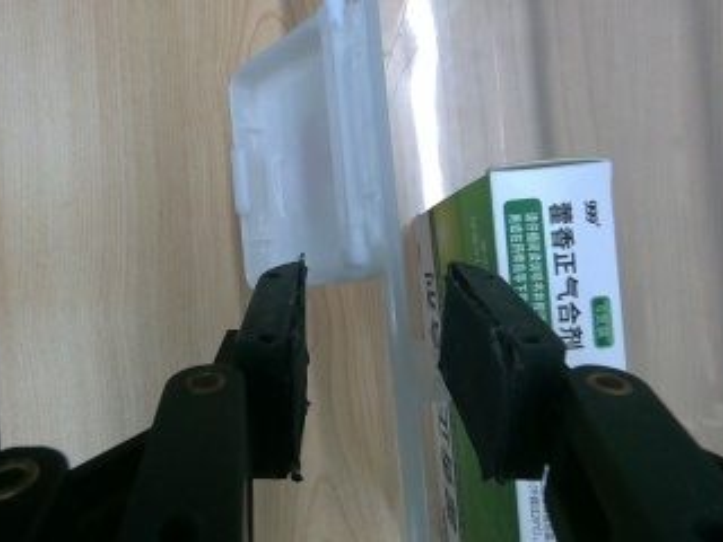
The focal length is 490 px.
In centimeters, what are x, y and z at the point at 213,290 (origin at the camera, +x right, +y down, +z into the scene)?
(-6.2, 0.8, 20.1)

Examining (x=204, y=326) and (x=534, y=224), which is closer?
(x=534, y=224)

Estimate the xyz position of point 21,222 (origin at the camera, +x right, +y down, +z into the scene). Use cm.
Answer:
(-14.2, -2.0, 19.5)

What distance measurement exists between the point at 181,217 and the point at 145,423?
8.7 cm

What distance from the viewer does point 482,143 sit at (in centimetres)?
20.8

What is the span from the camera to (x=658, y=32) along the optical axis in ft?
0.699

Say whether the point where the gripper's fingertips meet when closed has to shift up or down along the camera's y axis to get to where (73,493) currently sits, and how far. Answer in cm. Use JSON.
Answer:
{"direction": "down", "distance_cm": 1.8}

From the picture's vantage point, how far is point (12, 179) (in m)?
0.195

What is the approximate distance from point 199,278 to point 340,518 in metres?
0.116

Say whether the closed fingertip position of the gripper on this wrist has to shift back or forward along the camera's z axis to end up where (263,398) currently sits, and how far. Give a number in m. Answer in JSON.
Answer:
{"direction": "back", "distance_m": 0.037}

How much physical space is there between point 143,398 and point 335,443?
82mm

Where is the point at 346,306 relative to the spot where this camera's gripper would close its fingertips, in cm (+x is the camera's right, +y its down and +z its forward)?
(-0.9, 0.6, 9.2)

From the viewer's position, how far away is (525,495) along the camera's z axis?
101 millimetres

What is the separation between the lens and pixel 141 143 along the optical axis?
7.83 inches

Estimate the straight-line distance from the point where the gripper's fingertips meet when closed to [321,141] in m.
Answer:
0.047

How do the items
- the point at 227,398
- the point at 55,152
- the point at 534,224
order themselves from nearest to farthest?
the point at 227,398 → the point at 534,224 → the point at 55,152

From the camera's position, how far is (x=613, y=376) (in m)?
0.071

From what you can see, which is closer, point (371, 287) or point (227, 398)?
point (227, 398)

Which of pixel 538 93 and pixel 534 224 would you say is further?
pixel 538 93

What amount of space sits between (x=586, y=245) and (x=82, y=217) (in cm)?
18.7

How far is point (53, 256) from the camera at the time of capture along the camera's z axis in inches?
7.71

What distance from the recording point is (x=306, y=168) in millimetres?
135

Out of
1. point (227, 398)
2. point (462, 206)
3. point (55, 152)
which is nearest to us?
point (227, 398)

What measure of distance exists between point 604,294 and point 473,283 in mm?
37

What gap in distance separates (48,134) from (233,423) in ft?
0.633

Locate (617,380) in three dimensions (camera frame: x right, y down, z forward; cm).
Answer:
(3.6, 1.5, 7.0)

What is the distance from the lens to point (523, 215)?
0.114 meters
